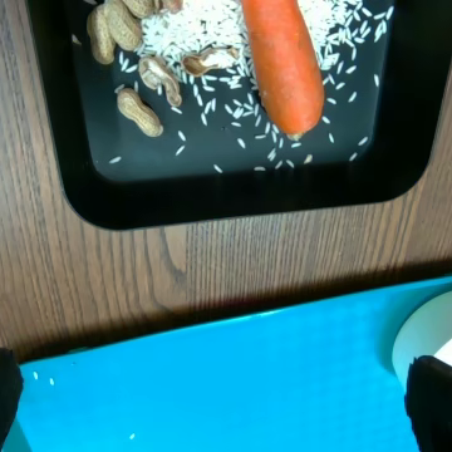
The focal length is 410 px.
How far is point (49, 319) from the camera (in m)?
0.261
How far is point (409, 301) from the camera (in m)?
0.313
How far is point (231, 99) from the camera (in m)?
0.218
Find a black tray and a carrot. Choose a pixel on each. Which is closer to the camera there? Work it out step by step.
Black tray: at (167, 188), depth ≈ 22.9 cm
Carrot: at (284, 55), depth ≈ 18.7 cm
Depths: 18.7 < 22.9
Answer: carrot
